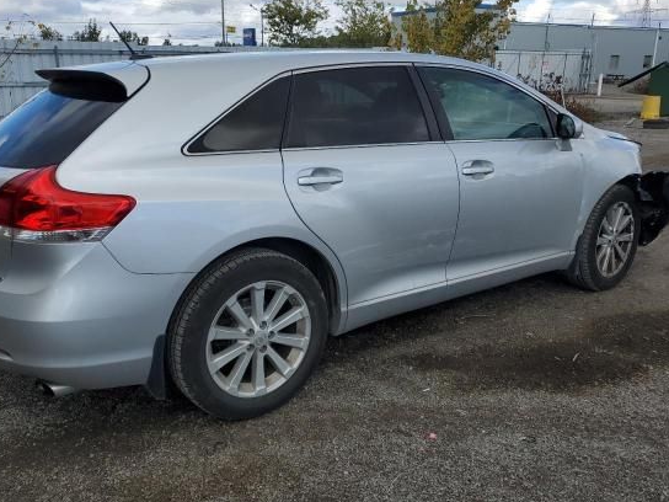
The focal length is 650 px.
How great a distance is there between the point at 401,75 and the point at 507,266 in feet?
4.41

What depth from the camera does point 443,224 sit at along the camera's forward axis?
3510 millimetres

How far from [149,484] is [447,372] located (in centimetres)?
165

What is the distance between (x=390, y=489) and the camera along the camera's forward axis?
8.24ft

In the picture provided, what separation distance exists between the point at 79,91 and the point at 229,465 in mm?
1763

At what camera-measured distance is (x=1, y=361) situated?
2.60 m

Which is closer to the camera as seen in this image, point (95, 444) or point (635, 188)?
point (95, 444)

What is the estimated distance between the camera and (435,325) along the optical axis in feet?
13.5

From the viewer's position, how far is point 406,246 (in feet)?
11.1

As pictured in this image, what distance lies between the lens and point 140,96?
2700 millimetres

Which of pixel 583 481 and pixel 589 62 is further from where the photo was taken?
pixel 589 62

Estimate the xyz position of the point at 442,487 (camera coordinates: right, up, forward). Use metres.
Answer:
(0.41, -0.91, 2.52)

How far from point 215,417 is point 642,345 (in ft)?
8.28

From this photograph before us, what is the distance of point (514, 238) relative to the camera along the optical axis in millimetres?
3953

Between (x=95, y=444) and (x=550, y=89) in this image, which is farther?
(x=550, y=89)

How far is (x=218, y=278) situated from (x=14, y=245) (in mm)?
796

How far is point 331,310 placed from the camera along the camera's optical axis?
3.27 meters

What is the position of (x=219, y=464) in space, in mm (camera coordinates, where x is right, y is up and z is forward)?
(-475, -879, 2674)

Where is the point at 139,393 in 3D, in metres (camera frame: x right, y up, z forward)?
(-0.98, -0.72, 3.25)

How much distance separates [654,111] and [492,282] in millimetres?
16893

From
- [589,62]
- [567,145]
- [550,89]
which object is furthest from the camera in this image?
[589,62]

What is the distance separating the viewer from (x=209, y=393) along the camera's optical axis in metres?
2.80

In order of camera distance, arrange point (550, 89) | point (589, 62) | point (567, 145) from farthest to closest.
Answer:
point (589, 62)
point (550, 89)
point (567, 145)
